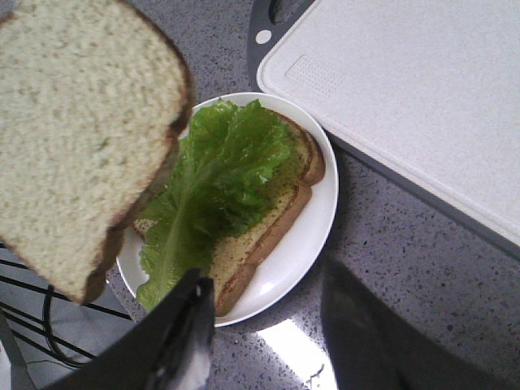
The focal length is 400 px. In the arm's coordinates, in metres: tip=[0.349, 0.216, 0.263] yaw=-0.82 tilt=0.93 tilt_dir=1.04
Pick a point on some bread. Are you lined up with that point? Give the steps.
Bread: pixel (237, 255)
Where the gripper would land if lowered straight down: (358, 355)
Gap right in the image ≈ -0.067 m
Gap up in the image ≈ 0.061 m
Image right, in the arm's axes = (cos(yaw), sin(yaw)) = (cos(-0.82), sin(-0.82)) = (0.682, -0.731)
Image up, in the arm's axes = (-sin(yaw), cos(yaw)) = (0.731, 0.682)
Move = gap right × image right + gap up × image up = -0.067 × (0.682, -0.731) + 0.061 × (0.731, 0.682) = (-0.001, 0.091) m
New position = tip + move = (0.349, 0.216) + (-0.001, 0.091) = (0.348, 0.307) m
Length of the move = √((-0.001)² + 0.091²) = 0.091 m
Lined up (within 0.02 m)? 0.091 ≥ 0.02, so no
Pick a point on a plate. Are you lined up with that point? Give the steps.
Plate: pixel (293, 256)
Where the gripper would land if lowered straight down: (358, 355)
Gap right in the image ≈ -0.032 m
Gap up in the image ≈ 0.060 m
Image right, in the arm's axes = (cos(yaw), sin(yaw)) = (cos(-0.82), sin(-0.82)) = (0.682, -0.731)
Image up, in the arm's axes = (-sin(yaw), cos(yaw)) = (0.731, 0.682)
Move = gap right × image right + gap up × image up = -0.032 × (0.682, -0.731) + 0.060 × (0.731, 0.682) = (0.022, 0.064) m
New position = tip + move = (0.349, 0.216) + (0.022, 0.064) = (0.371, 0.280) m
Length of the move = √(0.022² + 0.064²) = 0.068 m
Lined up (within 0.02 m)? 0.068 ≥ 0.02, so no
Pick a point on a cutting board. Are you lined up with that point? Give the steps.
Cutting board: pixel (409, 81)
Where the gripper would land if lowered straight down: (358, 355)
Gap right in the image ≈ 0.063 m
Gap up in the image ≈ 0.179 m
Image right, in the arm's axes = (cos(yaw), sin(yaw)) = (cos(-0.82), sin(-0.82)) = (0.682, -0.731)
Image up, in the arm's axes = (-sin(yaw), cos(yaw)) = (0.731, 0.682)
Move = gap right × image right + gap up × image up = 0.063 × (0.682, -0.731) + 0.179 × (0.731, 0.682) = (0.174, 0.076) m
New position = tip + move = (0.349, 0.216) + (0.174, 0.076) = (0.523, 0.292) m
Length of the move = √(0.174² + 0.076²) = 0.190 m
Lined up (within 0.02 m)? 0.190 ≥ 0.02, so no
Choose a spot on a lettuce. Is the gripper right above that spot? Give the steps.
Lettuce: pixel (214, 198)
Where the gripper would land if lowered straight down: (358, 355)
Gap right in the image ≈ -0.078 m
Gap up in the image ≈ 0.098 m
Image right, in the arm's axes = (cos(yaw), sin(yaw)) = (cos(-0.82), sin(-0.82)) = (0.682, -0.731)
Image up, in the arm's axes = (-sin(yaw), cos(yaw)) = (0.731, 0.682)
Move = gap right × image right + gap up × image up = -0.078 × (0.682, -0.731) + 0.098 × (0.731, 0.682) = (0.018, 0.124) m
New position = tip + move = (0.349, 0.216) + (0.018, 0.124) = (0.367, 0.340) m
Length of the move = √(0.018² + 0.124²) = 0.125 m
Lined up (within 0.02 m)? 0.125 ≥ 0.02, so no
